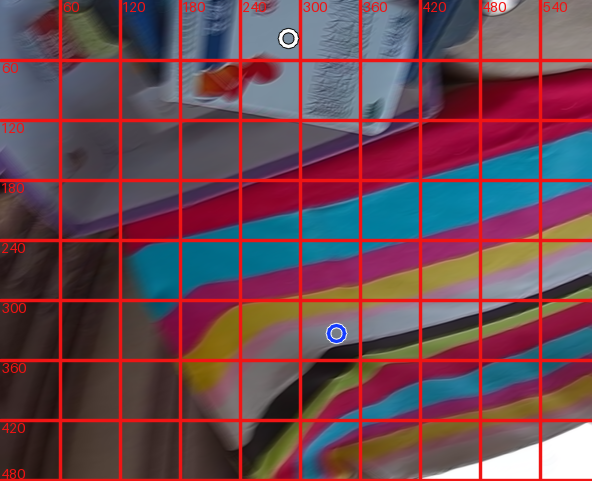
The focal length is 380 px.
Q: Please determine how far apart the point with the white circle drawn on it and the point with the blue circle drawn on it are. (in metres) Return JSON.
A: {"estimate_m": 0.376}
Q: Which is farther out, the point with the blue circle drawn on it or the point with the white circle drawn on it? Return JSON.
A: {"estimate": "point with the blue circle drawn on it"}
